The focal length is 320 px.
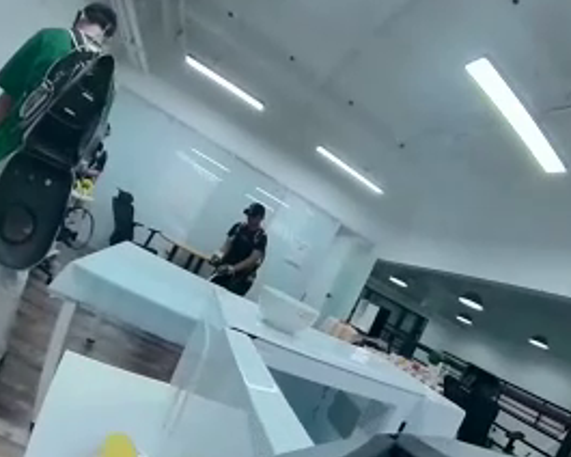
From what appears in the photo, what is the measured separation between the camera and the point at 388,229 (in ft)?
19.756

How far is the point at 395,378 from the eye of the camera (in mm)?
525

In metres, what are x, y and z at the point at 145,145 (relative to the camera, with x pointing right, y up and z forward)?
(-2.185, 1.285, 5.186)

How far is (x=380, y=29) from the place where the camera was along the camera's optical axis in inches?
126.17

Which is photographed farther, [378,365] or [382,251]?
[382,251]

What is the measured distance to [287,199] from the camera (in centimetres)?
576.5

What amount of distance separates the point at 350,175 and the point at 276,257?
201.9 cm

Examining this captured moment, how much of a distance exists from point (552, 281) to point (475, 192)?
1.928 metres

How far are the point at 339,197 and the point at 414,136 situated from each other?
5.979ft

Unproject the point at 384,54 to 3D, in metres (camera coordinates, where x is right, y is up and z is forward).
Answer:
(1.039, 2.064, 3.528)

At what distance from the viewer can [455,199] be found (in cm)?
454.9

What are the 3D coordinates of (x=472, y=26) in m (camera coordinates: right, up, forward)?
(1.527, 1.896, 2.404)

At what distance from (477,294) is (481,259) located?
1.424 meters

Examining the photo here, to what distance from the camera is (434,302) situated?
5.180m

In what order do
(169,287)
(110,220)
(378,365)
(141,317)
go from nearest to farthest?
1. (378,365)
2. (141,317)
3. (169,287)
4. (110,220)

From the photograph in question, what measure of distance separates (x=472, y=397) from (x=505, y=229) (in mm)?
2660

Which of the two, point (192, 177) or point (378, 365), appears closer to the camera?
point (378, 365)

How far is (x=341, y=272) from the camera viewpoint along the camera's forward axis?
588.6cm

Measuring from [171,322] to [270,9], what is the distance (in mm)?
4095

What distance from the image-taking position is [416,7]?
8.674ft

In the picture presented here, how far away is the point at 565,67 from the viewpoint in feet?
6.553

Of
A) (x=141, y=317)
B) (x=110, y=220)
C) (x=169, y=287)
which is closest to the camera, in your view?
(x=141, y=317)

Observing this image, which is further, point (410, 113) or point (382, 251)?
point (382, 251)
